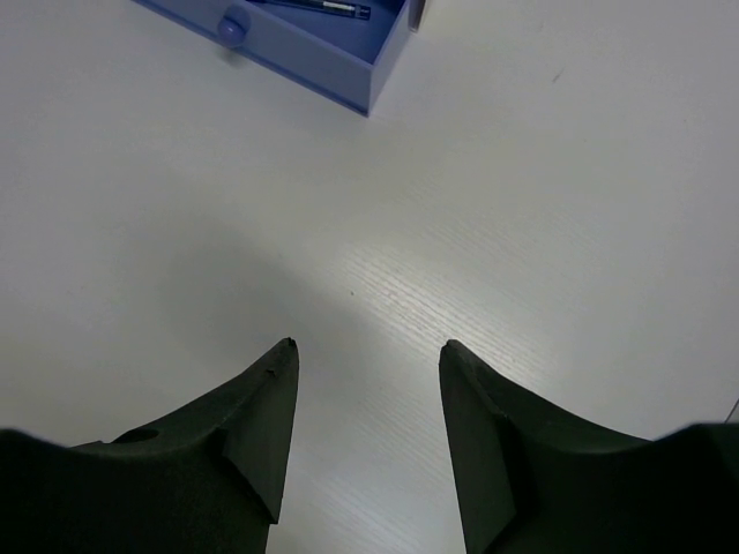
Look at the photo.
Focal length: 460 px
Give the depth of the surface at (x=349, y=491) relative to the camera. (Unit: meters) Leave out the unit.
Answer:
0.35
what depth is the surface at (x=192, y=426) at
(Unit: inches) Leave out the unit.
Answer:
3
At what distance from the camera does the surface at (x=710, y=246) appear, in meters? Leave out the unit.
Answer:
0.37
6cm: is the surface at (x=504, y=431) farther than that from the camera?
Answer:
Yes.
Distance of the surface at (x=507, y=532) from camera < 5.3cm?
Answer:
No.
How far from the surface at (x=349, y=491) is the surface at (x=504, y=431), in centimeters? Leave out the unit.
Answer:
31
